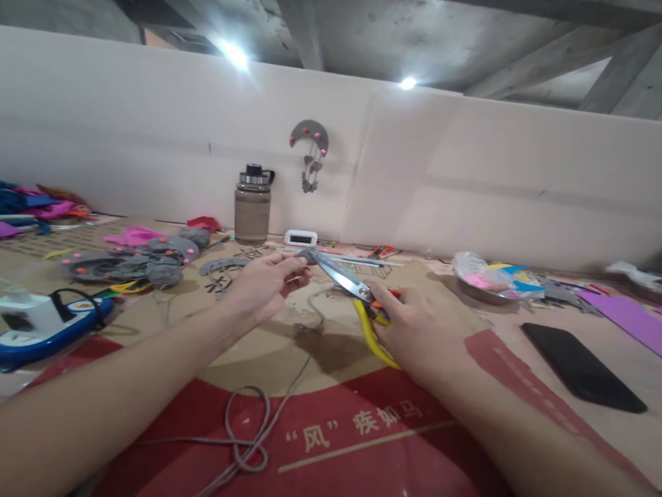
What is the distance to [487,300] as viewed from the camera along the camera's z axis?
1.769 feet

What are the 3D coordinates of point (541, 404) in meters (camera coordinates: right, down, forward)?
(0.237, 0.234, 0.282)

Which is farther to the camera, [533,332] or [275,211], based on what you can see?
[275,211]

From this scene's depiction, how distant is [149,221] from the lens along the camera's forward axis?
694mm

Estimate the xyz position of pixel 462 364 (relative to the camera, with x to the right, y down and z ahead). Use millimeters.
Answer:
(125, 147, 238)

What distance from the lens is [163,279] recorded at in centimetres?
37.8

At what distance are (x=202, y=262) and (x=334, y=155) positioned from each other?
0.42 meters

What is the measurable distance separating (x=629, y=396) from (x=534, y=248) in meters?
0.53

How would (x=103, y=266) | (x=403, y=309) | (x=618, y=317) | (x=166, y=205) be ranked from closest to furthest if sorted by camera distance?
(x=403, y=309)
(x=103, y=266)
(x=618, y=317)
(x=166, y=205)

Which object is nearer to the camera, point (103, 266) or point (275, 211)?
point (103, 266)

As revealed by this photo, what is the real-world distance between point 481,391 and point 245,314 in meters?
0.23

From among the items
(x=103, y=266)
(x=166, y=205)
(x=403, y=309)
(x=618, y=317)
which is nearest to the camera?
(x=403, y=309)

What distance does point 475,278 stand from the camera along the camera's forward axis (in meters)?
0.54

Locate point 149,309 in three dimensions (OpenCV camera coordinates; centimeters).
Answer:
(-25.6, 11.5, 34.5)

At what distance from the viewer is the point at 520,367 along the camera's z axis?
13.34 inches

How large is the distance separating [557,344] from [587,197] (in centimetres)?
49.7

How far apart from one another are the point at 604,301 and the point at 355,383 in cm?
73.6

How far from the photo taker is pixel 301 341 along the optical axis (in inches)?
12.74

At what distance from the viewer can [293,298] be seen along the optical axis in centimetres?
41.9

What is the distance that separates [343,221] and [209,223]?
14.89 inches

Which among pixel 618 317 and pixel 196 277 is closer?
pixel 196 277

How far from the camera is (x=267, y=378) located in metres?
0.26

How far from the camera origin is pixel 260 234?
65.6 centimetres
